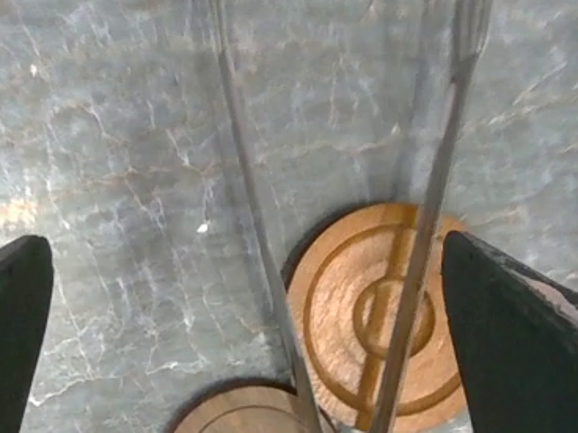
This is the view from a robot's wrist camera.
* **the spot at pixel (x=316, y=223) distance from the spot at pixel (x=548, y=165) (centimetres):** 12.6
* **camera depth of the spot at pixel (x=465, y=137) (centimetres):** 34.4
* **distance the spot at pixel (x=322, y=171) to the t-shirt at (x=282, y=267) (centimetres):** not in frame
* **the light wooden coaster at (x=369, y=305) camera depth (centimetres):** 32.9
